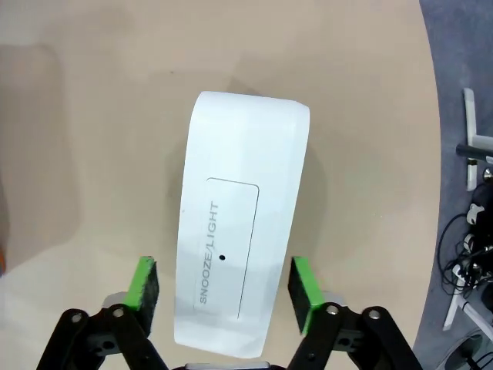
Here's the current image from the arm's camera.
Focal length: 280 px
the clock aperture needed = 2 inches
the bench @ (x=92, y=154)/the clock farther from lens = the bench
